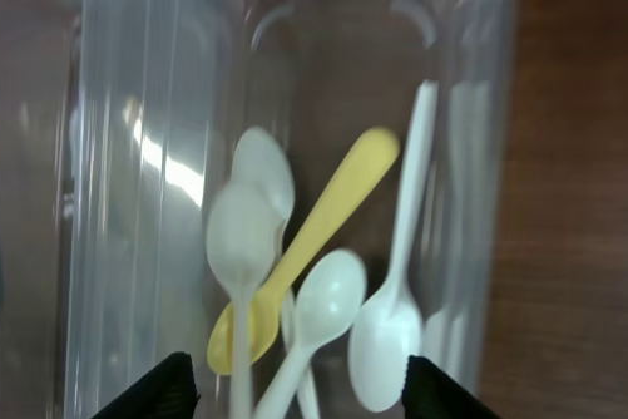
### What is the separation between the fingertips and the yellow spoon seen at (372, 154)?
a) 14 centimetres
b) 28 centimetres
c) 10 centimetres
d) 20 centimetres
a

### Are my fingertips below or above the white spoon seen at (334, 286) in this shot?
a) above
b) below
b

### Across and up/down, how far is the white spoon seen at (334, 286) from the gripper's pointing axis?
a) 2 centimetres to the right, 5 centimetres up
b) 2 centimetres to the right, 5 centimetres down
b

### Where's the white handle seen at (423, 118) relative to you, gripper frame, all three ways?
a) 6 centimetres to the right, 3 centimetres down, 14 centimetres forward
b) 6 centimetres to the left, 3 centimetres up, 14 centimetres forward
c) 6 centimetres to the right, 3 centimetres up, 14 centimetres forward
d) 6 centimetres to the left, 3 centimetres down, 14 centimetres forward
c

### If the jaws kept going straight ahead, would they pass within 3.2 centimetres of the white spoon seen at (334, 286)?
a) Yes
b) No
b

